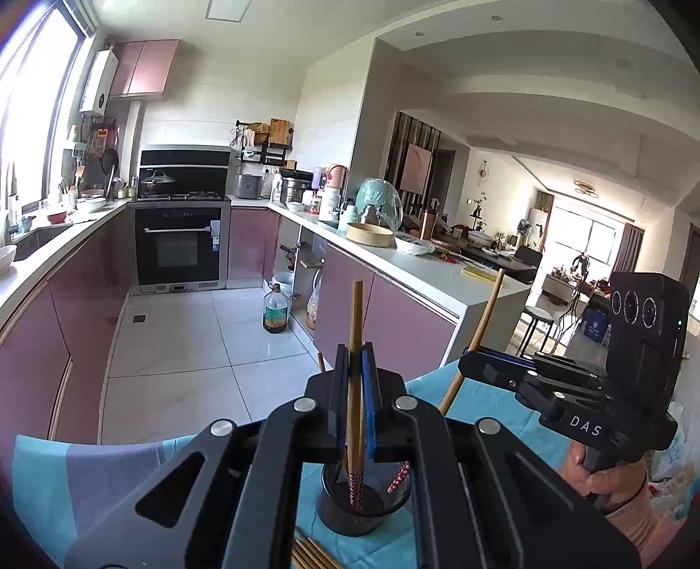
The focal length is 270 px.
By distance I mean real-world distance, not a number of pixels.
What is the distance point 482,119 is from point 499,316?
3.21 m

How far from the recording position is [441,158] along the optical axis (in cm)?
390.0

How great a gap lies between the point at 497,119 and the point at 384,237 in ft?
9.49

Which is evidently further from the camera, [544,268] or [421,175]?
[544,268]

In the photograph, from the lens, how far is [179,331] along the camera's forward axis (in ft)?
5.11

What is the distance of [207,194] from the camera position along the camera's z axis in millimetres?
2026

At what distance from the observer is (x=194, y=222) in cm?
187.2

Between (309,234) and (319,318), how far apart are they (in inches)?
20.74

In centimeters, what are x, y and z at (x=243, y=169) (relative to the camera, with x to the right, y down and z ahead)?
(-110.0, -113.5, 239.2)

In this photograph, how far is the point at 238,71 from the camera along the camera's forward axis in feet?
6.21

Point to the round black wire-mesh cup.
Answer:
[367,503]

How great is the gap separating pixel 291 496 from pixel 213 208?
2270 millimetres

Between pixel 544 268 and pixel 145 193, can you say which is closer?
pixel 145 193

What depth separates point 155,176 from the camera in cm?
171.7

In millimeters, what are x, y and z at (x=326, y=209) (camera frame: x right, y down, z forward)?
(-170, -482, 1747)

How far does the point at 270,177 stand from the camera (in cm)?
253.7

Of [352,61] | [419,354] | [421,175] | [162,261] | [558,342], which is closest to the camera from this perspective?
[419,354]

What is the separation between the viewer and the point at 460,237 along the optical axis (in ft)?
8.67
